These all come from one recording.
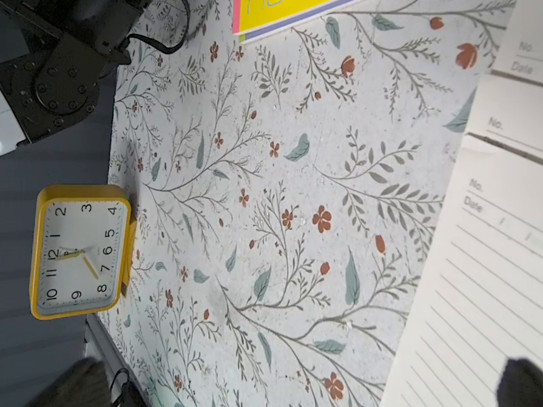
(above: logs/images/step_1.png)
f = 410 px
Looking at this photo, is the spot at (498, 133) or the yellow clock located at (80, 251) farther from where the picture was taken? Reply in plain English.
The yellow clock located at (80, 251) is further away.

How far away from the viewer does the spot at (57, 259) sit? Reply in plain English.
I'd estimate 20.4 inches.

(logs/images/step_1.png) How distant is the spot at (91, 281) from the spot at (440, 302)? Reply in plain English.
Around 18.2 inches.

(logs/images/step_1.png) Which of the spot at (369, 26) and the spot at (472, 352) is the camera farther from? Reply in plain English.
The spot at (369, 26).

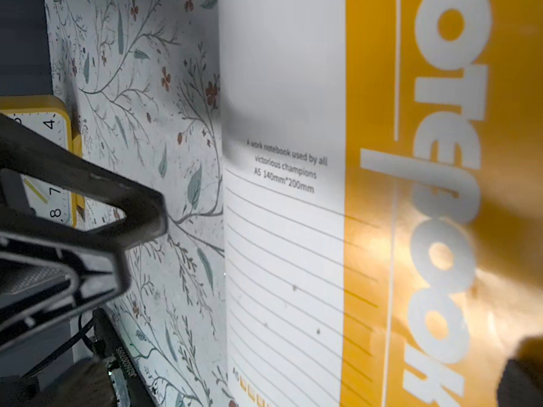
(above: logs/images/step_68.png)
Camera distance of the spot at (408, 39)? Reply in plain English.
Close to 4.2 inches.

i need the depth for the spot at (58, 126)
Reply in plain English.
The spot at (58, 126) sits about 17.6 inches away.

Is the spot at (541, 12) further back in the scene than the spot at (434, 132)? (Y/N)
N.

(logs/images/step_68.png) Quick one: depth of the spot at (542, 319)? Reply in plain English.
About 3.7 inches.

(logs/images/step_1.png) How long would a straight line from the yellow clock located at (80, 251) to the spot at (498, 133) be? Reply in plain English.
19.4 inches

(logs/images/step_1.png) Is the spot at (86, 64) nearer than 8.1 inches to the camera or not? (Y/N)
N.

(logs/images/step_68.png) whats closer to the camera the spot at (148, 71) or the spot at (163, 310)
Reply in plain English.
Should be the spot at (148, 71).

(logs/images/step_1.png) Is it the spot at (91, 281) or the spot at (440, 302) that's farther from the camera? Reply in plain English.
The spot at (91, 281), it's more distant.

